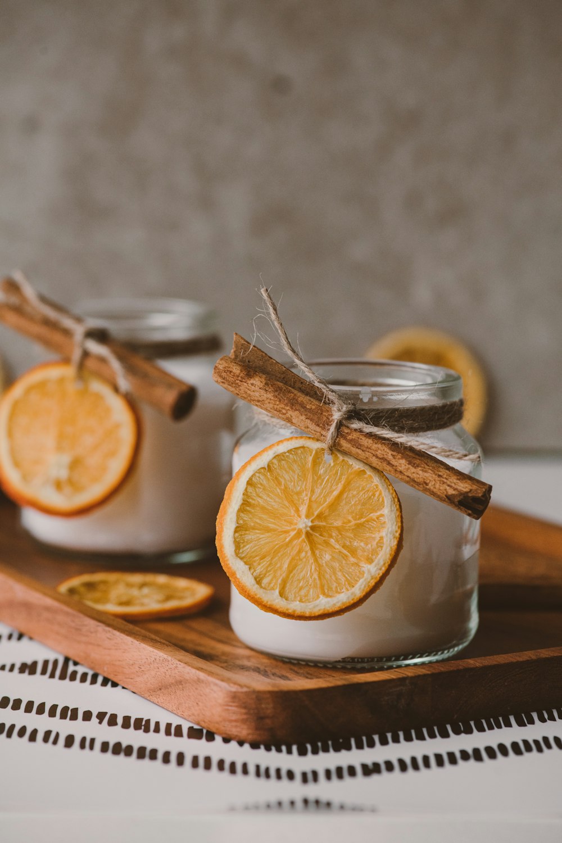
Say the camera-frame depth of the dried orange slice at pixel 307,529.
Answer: about 16.2 inches
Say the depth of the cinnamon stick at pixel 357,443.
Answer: about 16.2 inches
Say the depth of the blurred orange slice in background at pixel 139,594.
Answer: about 19.4 inches
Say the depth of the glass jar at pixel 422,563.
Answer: about 16.5 inches
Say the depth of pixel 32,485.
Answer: about 20.9 inches
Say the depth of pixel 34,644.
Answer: about 18.5 inches
